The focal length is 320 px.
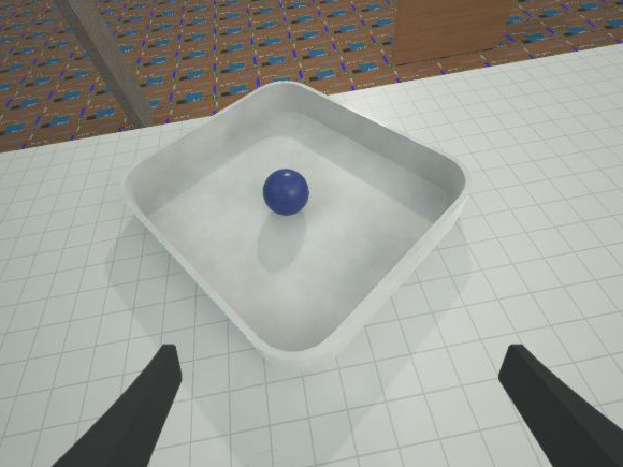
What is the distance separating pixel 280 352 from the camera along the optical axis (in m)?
0.200

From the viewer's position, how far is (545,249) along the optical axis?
26.9cm

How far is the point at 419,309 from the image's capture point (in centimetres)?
24.9

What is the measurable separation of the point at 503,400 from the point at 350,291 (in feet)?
0.410

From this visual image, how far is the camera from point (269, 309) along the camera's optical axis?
0.839ft

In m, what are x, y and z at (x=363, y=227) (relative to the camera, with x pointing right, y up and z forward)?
(0.048, 0.006, 0.295)

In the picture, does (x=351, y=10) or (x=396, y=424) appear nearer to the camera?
(x=396, y=424)

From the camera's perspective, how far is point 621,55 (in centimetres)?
42.2

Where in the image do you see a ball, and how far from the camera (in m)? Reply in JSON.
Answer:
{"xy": [286, 192], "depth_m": 0.276}

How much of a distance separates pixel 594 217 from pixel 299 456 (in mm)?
315

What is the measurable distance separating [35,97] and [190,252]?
2.513m

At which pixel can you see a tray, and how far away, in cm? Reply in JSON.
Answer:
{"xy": [310, 247], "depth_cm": 28.7}

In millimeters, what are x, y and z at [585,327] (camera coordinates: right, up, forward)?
(200, -69, 231)

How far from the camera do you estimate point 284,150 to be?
364 mm

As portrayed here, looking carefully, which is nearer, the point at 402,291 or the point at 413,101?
the point at 402,291

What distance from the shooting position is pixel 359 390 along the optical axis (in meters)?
0.219

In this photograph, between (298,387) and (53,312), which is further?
(53,312)

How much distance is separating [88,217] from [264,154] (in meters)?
0.197

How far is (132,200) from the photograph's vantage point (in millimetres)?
308
